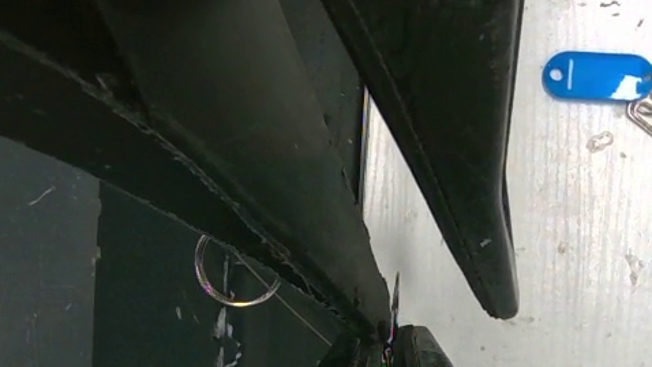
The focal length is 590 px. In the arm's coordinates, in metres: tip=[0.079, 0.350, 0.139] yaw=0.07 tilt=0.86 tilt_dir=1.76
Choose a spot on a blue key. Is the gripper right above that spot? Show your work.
Blue key: at (584, 77)
Going straight down, the gripper lands at: (429, 293)
Gap right in the image ≈ 0.071 m
Gap up in the image ≈ 0.099 m
Image right, in the arm's axes = (cos(yaw), sin(yaw)) = (cos(0.07), sin(0.07)) = (0.998, 0.070)
Image up, in the arm's axes = (-sin(yaw), cos(yaw)) = (-0.070, 0.998)
Move = gap right · image right + gap up · image up = 0.071 · (0.998, 0.070) + 0.099 · (-0.070, 0.998) = (0.064, 0.104) m
New position = tip + move = (0.079, 0.350) + (0.064, 0.104) = (0.143, 0.454) m
Distance to move = √(0.064² + 0.104²) = 0.122 m
Lined up (within 0.02 m)? 0.122 ≥ 0.02, so no
